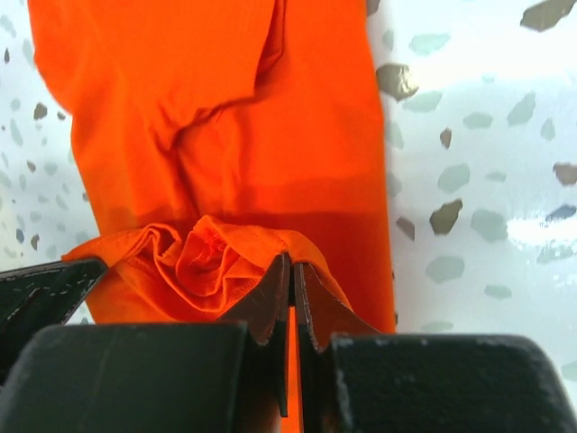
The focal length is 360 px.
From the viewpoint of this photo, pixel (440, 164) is 0.17 metres away.
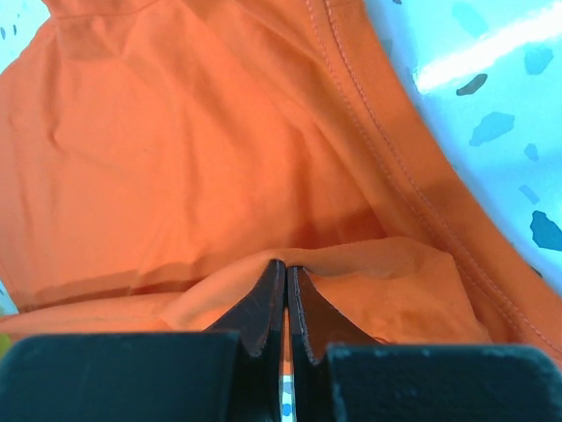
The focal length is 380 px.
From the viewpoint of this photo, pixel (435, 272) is 0.19 metres away.
